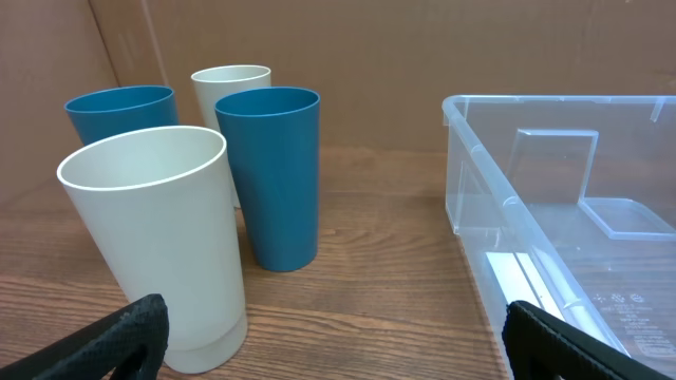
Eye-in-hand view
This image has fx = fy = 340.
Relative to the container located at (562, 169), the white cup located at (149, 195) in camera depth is closer.
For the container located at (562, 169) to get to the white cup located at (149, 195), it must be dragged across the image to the left.
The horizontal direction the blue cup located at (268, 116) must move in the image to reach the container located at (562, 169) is right.
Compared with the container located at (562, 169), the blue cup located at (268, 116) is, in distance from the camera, closer.
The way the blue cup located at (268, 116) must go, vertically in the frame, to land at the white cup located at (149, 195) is down.
